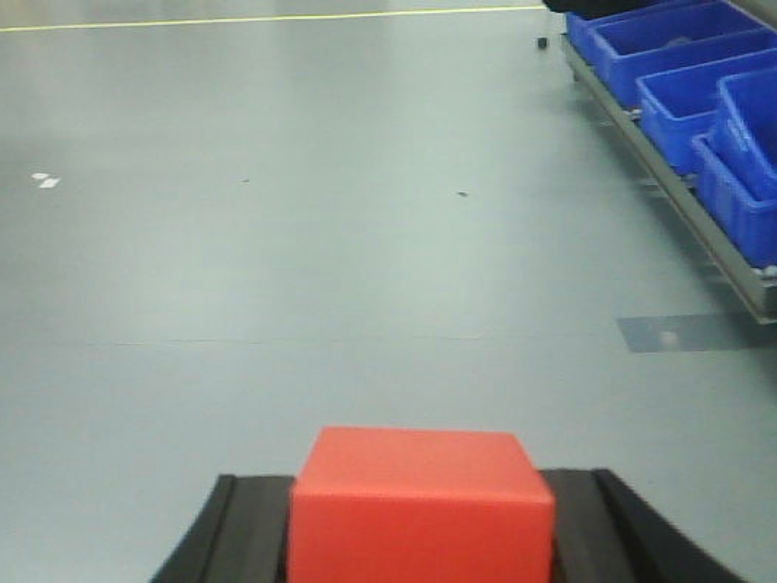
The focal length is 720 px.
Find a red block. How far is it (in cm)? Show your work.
Pixel: (420, 531)
Endpoints: (288, 562), (548, 569)
Size in the image = sqrt((548 - 288)^2 + (569 - 562)^2) = 260 px
Actual size ≈ 3.0 cm
Depth = focal length * actual size / size in the image = 720 * 3.0 / 260 = 8.3 cm
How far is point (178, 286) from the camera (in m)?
2.003
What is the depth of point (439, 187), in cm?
240.4
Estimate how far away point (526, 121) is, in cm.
283.1
